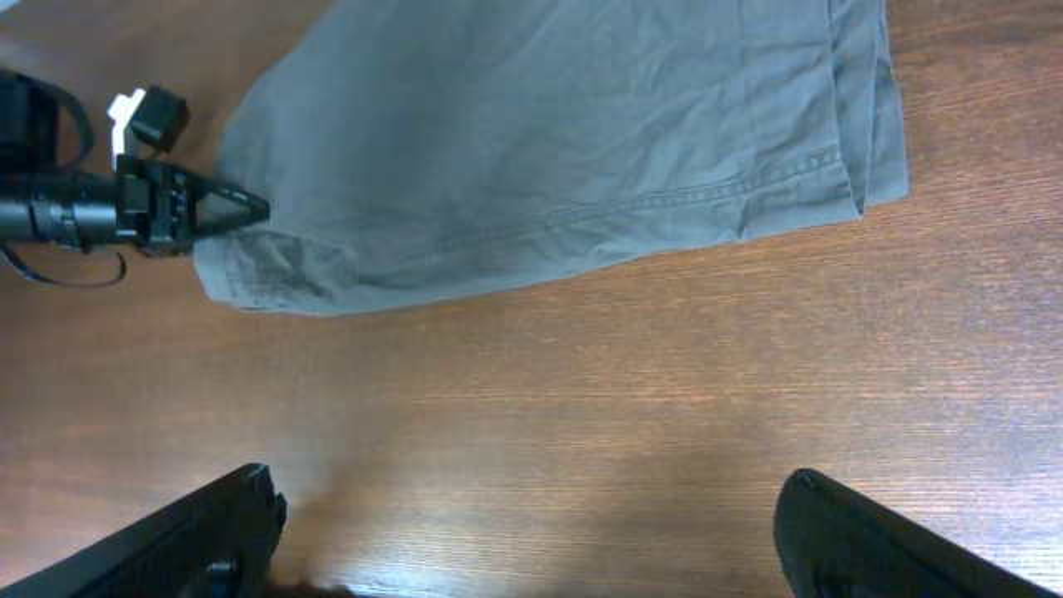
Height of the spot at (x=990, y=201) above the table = 0.0 cm
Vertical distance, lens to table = 34.9 cm
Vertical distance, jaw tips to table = 25.9 cm
